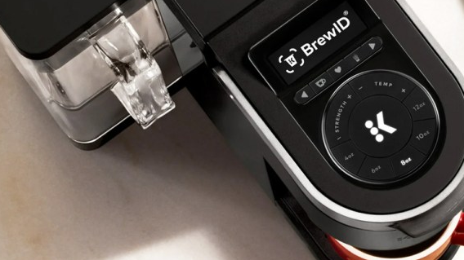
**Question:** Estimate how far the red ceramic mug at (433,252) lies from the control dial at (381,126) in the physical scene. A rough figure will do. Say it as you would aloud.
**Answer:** one hundred thirty-four millimetres

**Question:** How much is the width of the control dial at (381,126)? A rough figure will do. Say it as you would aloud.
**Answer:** seventy-one millimetres

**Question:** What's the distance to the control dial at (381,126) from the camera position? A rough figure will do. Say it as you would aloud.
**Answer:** eight hundred forty-nine millimetres

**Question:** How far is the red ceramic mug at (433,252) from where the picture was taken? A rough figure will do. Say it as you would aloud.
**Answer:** nine hundred fifty-two millimetres

